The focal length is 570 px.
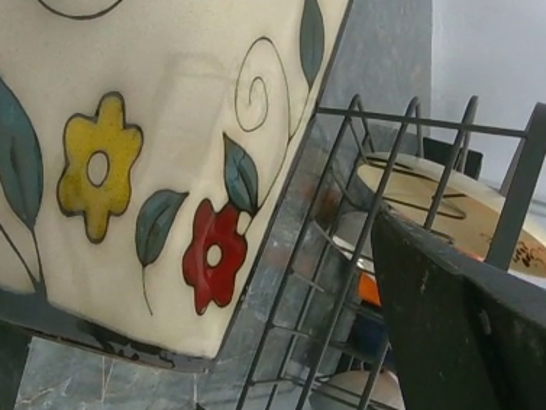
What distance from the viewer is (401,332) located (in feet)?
0.433

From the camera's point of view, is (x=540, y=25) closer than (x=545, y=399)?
No

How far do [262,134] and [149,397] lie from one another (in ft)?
0.406

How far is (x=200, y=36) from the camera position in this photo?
17.1 cm

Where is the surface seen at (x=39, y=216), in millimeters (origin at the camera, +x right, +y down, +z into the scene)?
(-54, 3, 128)

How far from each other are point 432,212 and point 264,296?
11.3cm

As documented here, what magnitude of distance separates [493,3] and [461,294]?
1.803 feet

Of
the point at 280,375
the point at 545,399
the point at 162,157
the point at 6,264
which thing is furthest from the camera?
the point at 280,375

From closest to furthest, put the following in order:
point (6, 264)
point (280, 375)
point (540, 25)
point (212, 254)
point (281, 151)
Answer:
point (6, 264) < point (212, 254) < point (281, 151) < point (280, 375) < point (540, 25)

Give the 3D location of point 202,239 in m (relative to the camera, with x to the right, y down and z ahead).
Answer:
(-0.026, 0.012, 0.206)

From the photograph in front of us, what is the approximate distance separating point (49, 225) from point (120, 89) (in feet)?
0.131

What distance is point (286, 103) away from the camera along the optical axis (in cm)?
23.6

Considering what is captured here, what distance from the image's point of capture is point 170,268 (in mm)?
193

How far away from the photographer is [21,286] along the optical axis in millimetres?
125

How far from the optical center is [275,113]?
230 millimetres

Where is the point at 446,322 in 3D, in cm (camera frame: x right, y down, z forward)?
(3.1, 2.1, 10.7)

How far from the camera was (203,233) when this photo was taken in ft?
0.675

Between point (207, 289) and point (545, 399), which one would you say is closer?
point (545, 399)

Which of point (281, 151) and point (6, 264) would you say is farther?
point (281, 151)

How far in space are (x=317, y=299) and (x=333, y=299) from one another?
2.26 inches

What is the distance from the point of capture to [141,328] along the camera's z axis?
0.608ft

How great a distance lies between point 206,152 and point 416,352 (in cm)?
9.9

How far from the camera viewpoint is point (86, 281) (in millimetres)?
152
